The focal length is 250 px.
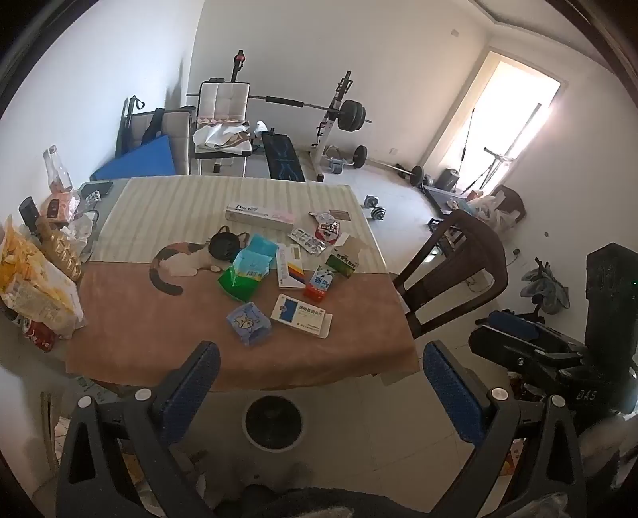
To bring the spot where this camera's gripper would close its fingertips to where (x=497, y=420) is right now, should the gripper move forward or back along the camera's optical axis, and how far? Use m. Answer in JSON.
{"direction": "back", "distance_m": 0.070}

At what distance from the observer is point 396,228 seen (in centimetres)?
211.8

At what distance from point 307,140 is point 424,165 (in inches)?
61.66

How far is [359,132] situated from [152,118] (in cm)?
221.3

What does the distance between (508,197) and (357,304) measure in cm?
205.4

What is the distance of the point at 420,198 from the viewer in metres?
2.68

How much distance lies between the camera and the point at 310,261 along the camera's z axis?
617mm

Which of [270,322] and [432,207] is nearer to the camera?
[270,322]

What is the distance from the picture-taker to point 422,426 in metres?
1.18

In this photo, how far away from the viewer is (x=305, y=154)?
2493 millimetres

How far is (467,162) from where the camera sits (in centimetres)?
286.4

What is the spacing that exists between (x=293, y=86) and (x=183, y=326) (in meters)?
2.37

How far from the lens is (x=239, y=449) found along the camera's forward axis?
2.907 feet

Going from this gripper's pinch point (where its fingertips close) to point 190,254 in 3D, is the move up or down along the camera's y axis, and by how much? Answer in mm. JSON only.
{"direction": "up", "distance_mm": 75}

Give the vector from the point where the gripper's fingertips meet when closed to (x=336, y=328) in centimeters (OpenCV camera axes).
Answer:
(3.2, 8.9, 39.2)

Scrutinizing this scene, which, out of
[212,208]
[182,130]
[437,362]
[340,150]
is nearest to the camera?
[437,362]

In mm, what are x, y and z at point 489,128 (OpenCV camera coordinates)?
(2335, -1998, 2418)

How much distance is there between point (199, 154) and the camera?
4.487 feet

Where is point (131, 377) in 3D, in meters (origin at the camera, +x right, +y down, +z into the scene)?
(-0.396, 0.222, 0.363)

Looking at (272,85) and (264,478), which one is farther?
(272,85)

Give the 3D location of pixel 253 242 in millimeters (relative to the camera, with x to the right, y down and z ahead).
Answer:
(-167, -70, 587)

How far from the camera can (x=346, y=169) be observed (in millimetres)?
2525

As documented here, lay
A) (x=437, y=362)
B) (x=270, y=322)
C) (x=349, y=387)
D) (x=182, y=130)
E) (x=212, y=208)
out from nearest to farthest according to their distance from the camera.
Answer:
(x=437, y=362) → (x=270, y=322) → (x=212, y=208) → (x=182, y=130) → (x=349, y=387)

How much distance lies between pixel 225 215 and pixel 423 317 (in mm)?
1505

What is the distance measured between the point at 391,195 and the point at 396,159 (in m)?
0.74

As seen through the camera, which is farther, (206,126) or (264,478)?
(206,126)

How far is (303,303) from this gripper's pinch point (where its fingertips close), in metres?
0.40
